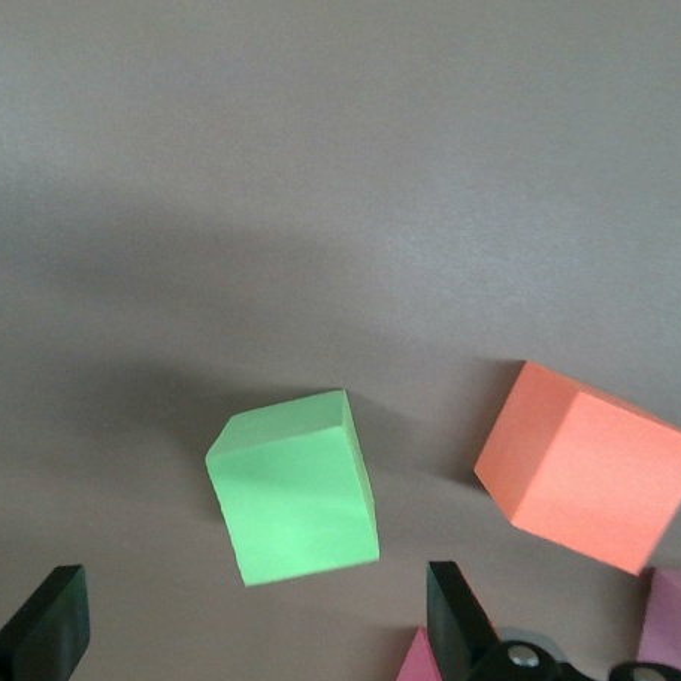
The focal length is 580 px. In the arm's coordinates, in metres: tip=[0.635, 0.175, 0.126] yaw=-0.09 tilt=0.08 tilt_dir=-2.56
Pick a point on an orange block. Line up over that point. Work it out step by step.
Orange block: pixel (592, 465)
Where the gripper would land: (278, 480)
Offset right in the picture ≈ 0.126 m
Offset up in the picture ≈ 0.004 m
Picture right, in the arm's axes = (cos(yaw), sin(yaw)) = (cos(-0.09), sin(-0.09)) = (0.996, -0.090)
Picture up, in the arm's axes = (-sin(yaw), cos(yaw)) = (0.090, 0.996)
Move = offset right × picture right + offset up × picture up = 0.126 × (0.996, -0.090) + 0.004 × (0.090, 0.996) = (0.126, -0.007) m
Target = tip + move = (0.635, 0.175) + (0.126, -0.007) = (0.761, 0.168) m
Distance to move = √(0.126² + (-0.007)²) = 0.126 m
Lined up before the move (within 0.02 m)? 0.126 ≥ 0.02, so no
